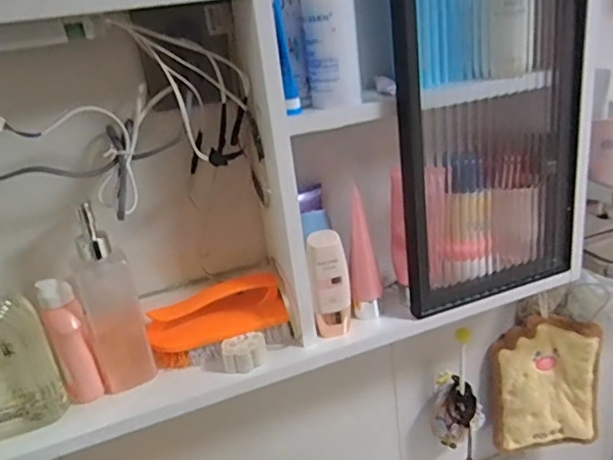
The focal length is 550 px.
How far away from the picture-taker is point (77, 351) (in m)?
0.503

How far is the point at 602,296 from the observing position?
71.5 centimetres

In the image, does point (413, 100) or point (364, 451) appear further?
point (364, 451)

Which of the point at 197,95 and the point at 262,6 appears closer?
the point at 262,6

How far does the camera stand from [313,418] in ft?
2.523

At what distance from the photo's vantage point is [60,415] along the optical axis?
0.508 m

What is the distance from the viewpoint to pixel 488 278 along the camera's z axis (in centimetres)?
59.0

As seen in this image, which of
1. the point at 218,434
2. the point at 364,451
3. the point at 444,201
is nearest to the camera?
the point at 444,201

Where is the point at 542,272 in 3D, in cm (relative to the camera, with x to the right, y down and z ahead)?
(26.4, 4.8, 61.0)

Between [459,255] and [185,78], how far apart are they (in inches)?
12.94

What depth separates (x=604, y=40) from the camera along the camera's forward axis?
2.373 ft

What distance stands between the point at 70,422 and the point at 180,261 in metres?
0.178

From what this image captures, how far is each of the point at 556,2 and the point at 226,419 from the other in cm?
61.6

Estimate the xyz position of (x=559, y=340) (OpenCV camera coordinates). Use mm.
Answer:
(344, 150, 738)

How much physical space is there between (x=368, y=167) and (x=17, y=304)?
1.153 ft

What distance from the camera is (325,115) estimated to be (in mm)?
488

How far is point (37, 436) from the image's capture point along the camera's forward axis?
0.501 meters

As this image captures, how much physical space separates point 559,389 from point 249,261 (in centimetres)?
49.3

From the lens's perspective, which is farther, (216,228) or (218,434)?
(218,434)

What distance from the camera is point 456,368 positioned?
754 millimetres

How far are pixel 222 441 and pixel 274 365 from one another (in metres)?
0.252

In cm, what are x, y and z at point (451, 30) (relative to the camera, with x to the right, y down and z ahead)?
(13.7, -18.9, 51.8)

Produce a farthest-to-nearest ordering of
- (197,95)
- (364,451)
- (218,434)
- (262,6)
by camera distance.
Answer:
(364,451) > (218,434) > (197,95) > (262,6)
